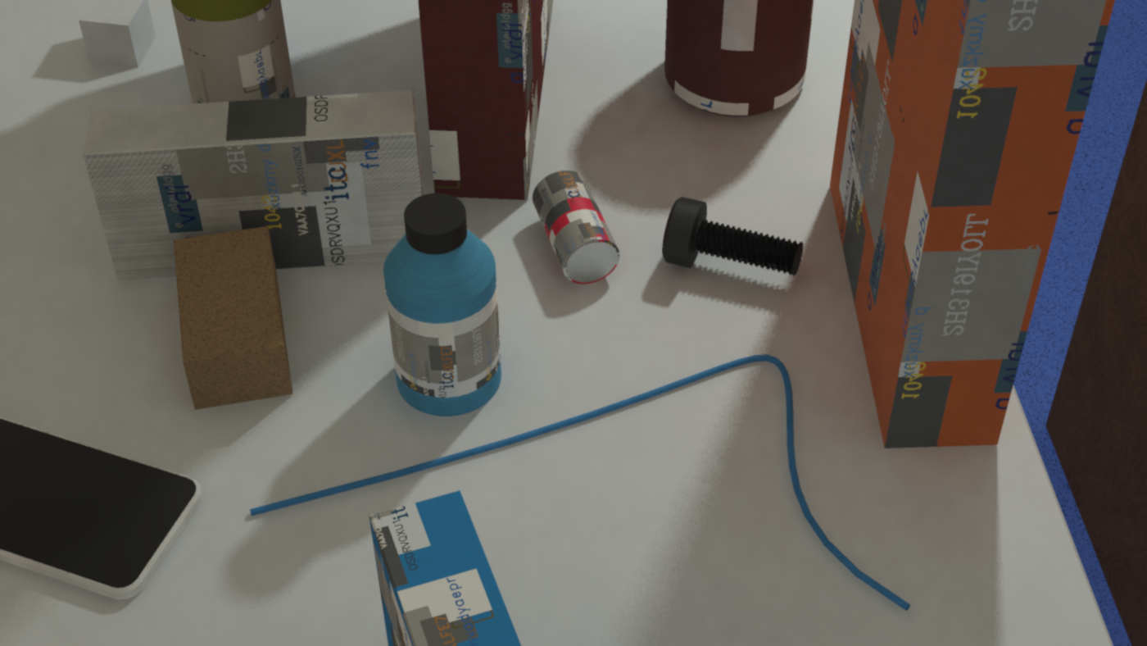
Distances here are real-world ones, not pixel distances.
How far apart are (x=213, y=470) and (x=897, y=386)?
34.5 cm

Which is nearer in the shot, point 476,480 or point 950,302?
point 950,302

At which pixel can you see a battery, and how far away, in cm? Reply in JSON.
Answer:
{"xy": [575, 227], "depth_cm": 95.3}

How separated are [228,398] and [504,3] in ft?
0.83

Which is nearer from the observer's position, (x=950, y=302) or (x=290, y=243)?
(x=950, y=302)

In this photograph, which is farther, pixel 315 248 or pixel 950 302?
pixel 315 248

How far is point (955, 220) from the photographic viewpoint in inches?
30.29

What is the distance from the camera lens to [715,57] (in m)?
1.03

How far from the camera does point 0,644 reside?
805 millimetres

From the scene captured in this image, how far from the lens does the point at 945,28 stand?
726mm

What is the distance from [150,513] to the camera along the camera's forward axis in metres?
0.85

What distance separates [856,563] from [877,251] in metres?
0.16

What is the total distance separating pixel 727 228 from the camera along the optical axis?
95.8 centimetres

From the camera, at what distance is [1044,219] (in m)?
0.77

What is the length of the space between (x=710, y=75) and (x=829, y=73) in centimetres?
9.7

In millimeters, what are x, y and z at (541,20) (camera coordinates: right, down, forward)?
(-20, -185, 1056)

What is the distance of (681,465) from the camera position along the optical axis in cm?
87.7

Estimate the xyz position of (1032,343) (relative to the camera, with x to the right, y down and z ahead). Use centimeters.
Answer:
(46.7, 2.1, 175.8)

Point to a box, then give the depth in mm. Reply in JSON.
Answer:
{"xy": [256, 177], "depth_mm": 927}
